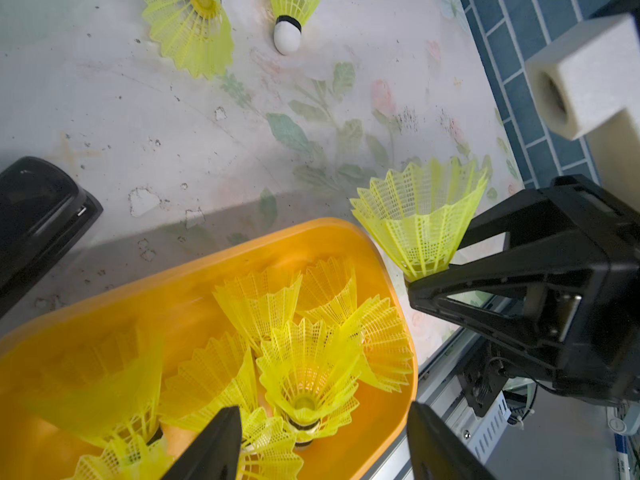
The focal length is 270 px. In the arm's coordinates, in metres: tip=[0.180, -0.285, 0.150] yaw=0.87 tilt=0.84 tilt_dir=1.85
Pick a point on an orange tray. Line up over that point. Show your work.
Orange tray: at (43, 452)
Going straight down, the gripper lands at: (251, 368)
Error right in the image ≈ -0.100 m
Error up in the image ≈ -0.037 m
Image right, in the arm's axes = (cos(yaw), sin(yaw)) = (cos(0.87), sin(0.87)) = (0.645, 0.764)
Image up, in the arm's axes = (-sin(yaw), cos(yaw)) = (-0.764, 0.645)
Move = error right × image right + error up × image up = -0.100 × (0.645, 0.764) + (-0.037) × (-0.764, 0.645) = (-0.036, -0.100) m
Goal = tip + move = (0.180, -0.285) + (-0.036, -0.100) = (0.144, -0.385) m
Distance to move = √((-0.036)² + (-0.100)²) = 0.106 m
Already lined up (within 0.02 m)? 0.106 ≥ 0.02, so no
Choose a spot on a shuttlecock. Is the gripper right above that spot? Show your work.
Shuttlecock: at (189, 24)
Going straight down, the gripper lands at: (251, 368)
Error right in the image ≈ -0.051 m
Error up in the image ≈ 0.255 m
Image right, in the arm's axes = (cos(yaw), sin(yaw)) = (cos(0.87), sin(0.87)) = (0.645, 0.764)
Image up, in the arm's axes = (-sin(yaw), cos(yaw)) = (-0.764, 0.645)
Move = error right × image right + error up × image up = -0.051 × (0.645, 0.764) + 0.255 × (-0.764, 0.645) = (-0.228, 0.126) m
Goal = tip + move = (0.180, -0.285) + (-0.228, 0.126) = (-0.048, -0.159) m
Distance to move = √((-0.228)² + 0.126²) = 0.260 m
Lined up (within 0.02 m)? 0.260 ≥ 0.02, so no
